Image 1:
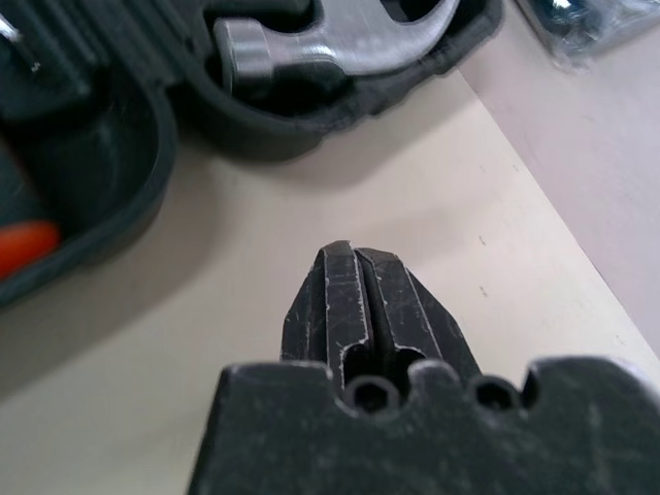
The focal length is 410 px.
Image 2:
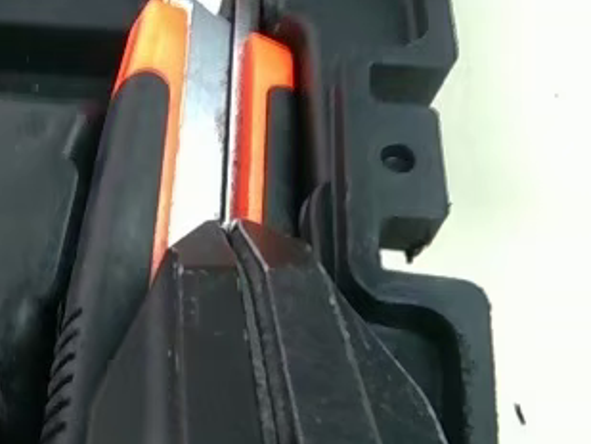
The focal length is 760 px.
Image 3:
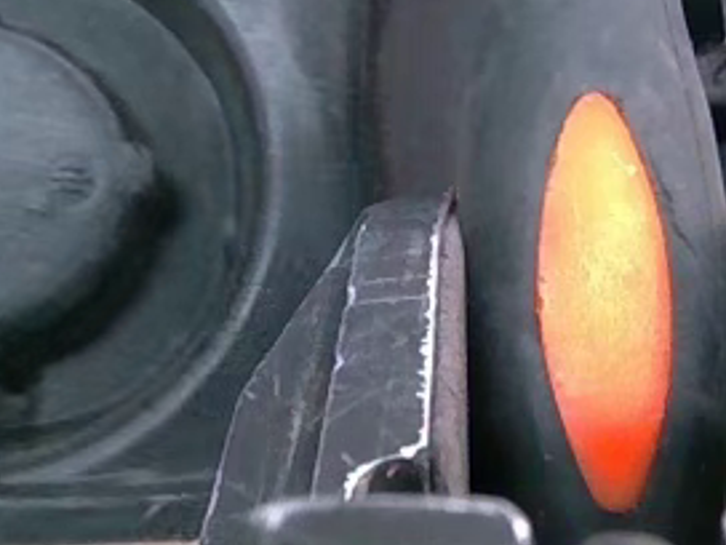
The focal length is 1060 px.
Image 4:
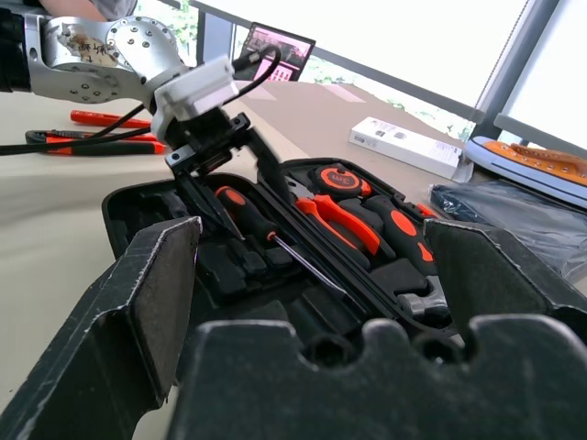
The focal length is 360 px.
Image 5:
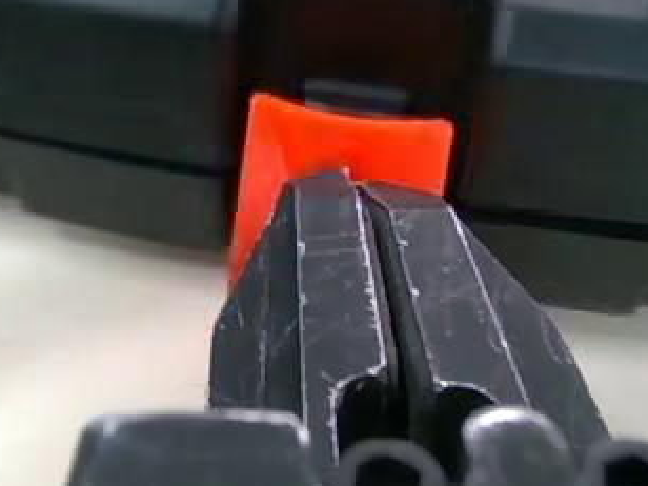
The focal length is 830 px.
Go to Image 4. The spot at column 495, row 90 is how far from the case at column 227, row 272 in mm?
approx. 796 millimetres
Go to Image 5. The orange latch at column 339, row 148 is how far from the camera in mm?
approx. 114 millimetres
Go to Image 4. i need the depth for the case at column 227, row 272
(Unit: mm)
approx. 256 millimetres
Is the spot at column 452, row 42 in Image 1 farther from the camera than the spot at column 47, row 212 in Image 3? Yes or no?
yes
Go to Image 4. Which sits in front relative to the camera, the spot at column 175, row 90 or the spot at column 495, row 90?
the spot at column 175, row 90
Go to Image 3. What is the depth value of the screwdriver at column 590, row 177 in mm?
approx. 79 millimetres
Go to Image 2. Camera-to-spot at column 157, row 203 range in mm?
approx. 101 millimetres
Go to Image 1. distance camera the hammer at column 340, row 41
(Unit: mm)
approx. 131 millimetres
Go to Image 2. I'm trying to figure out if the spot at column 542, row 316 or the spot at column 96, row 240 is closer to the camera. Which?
the spot at column 96, row 240
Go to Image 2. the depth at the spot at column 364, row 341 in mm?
approx. 76 millimetres
